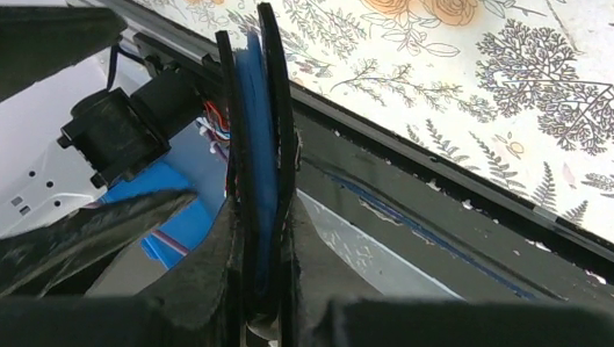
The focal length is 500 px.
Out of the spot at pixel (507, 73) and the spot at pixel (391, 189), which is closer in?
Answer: the spot at pixel (507, 73)
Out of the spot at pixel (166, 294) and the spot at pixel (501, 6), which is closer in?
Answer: the spot at pixel (166, 294)
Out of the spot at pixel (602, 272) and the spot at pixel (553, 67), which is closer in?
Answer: the spot at pixel (553, 67)
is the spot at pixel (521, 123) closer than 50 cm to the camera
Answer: yes
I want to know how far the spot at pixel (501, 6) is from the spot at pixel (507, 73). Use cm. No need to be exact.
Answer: 4 cm
